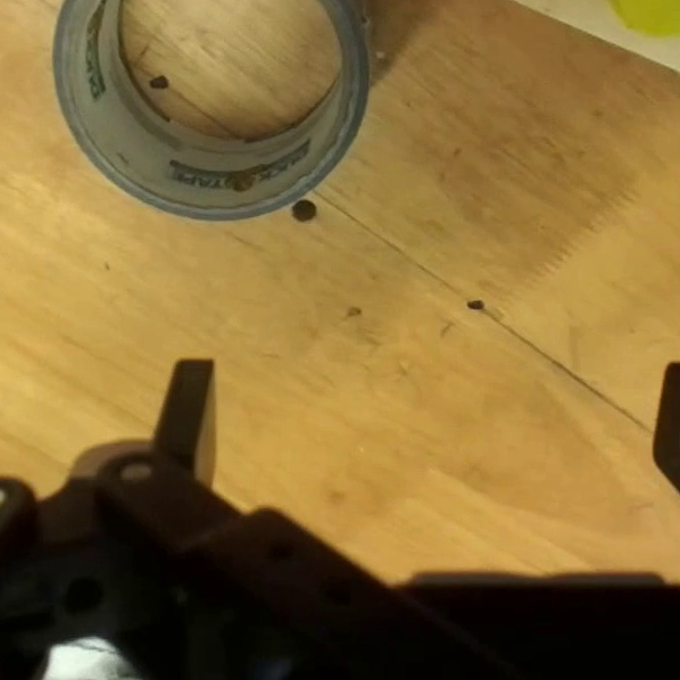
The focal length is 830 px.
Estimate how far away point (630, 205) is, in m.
0.29
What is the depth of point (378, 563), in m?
0.41
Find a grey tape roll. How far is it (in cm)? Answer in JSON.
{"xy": [210, 177], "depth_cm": 27.0}
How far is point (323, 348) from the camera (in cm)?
34.3
